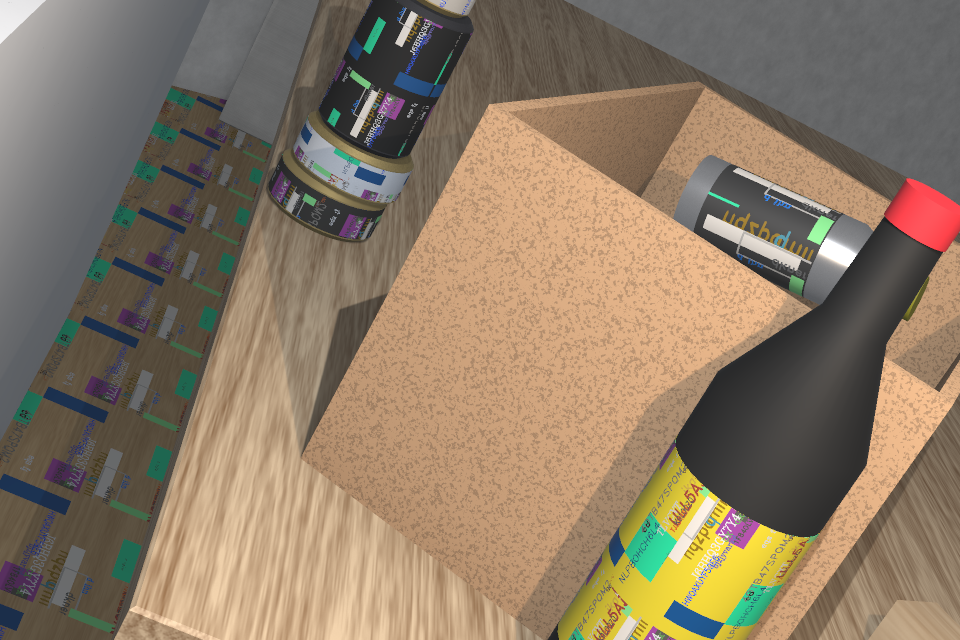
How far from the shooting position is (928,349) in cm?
107.3

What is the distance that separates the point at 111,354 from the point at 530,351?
199.7 centimetres

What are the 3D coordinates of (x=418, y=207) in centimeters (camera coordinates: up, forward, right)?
(9.2, 129.5, -5.1)

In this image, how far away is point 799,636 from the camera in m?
0.953

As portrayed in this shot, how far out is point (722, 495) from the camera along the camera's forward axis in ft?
2.208

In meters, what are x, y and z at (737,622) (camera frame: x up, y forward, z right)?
(-0.134, 0.696, 0.114)

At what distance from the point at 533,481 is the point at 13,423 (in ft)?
5.643

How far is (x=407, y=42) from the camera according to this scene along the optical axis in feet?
3.557

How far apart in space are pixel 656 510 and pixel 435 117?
0.912 m

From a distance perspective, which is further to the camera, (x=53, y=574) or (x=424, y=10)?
(x=53, y=574)

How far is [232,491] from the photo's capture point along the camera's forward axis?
0.785 meters

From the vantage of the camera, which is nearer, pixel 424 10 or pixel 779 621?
pixel 779 621

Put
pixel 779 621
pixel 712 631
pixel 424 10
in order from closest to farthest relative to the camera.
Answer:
pixel 712 631 < pixel 779 621 < pixel 424 10

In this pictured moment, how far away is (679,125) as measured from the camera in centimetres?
110.6

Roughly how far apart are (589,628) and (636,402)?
115mm

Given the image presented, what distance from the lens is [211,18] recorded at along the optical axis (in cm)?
393.3

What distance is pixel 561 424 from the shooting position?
78.3 cm
